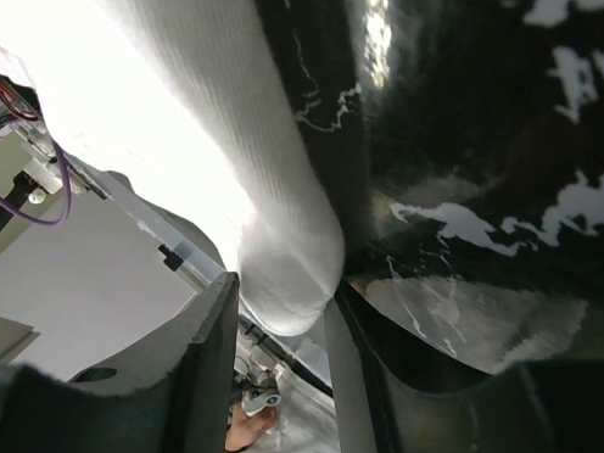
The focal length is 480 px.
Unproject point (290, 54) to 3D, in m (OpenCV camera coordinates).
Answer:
(-0.002, -0.024, 0.066)

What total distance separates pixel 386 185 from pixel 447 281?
26 mm

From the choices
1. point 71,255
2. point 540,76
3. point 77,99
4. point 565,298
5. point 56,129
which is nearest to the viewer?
point 540,76

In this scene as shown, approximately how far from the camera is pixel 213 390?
97 mm

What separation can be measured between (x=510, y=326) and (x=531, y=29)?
0.064 metres

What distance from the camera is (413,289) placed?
109 millimetres

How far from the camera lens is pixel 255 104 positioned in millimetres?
72

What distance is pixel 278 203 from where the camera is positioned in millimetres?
92

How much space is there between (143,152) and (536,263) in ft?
0.411

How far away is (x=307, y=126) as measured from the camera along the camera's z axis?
0.080 meters

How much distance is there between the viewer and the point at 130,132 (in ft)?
0.474

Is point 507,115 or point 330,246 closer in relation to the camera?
point 507,115

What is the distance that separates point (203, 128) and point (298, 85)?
0.054 ft

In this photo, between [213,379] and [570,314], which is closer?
[570,314]

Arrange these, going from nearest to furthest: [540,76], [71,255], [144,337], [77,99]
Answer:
[540,76], [144,337], [77,99], [71,255]

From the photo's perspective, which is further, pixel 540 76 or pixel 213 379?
pixel 213 379

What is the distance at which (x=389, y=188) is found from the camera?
0.077 metres

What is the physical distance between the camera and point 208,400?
0.092m

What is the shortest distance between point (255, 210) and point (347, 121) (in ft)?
0.120

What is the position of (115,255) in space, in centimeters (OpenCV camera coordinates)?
(-84.3, 12.9, 211.9)

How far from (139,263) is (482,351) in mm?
2185

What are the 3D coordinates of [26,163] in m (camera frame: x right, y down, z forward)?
(-0.781, -0.177, 1.312)

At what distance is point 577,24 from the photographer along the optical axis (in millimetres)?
35
